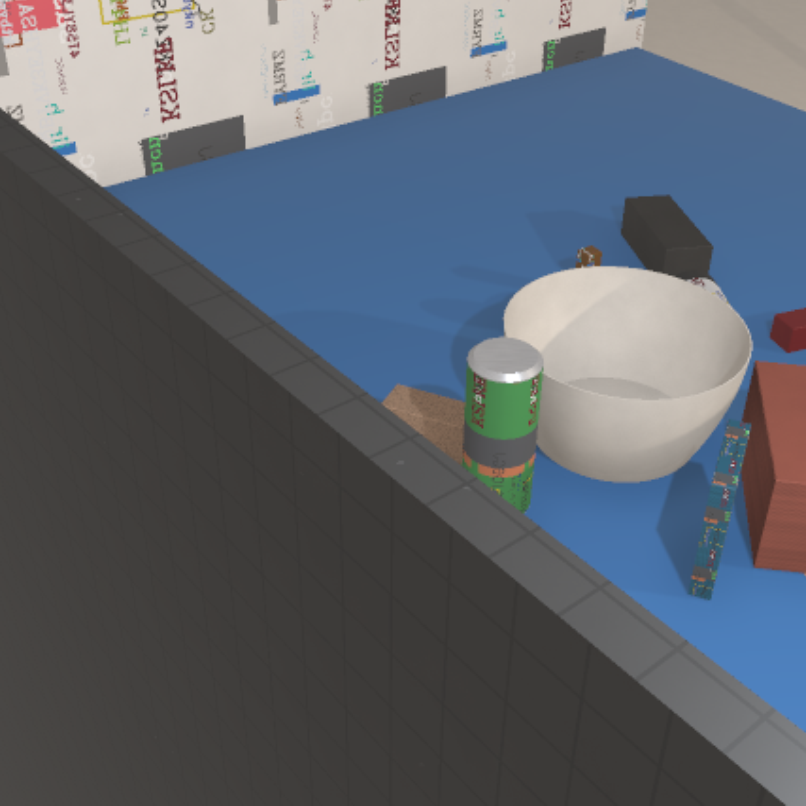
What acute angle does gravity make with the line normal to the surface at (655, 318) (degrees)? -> 76
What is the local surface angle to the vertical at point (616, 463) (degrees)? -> 21
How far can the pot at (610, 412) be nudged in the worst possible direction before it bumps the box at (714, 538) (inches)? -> 1.3
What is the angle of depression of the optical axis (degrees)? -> 36
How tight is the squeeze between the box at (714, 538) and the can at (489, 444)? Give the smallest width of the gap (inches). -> 5.1
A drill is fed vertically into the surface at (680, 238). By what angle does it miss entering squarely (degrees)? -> 1
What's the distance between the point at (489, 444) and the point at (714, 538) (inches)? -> 6.5
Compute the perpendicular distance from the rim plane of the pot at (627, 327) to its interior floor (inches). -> 3.8
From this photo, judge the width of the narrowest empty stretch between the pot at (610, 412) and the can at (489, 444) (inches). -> 0.6
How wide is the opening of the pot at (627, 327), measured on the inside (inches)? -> 7.6
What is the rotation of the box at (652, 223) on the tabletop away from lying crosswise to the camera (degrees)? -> 79
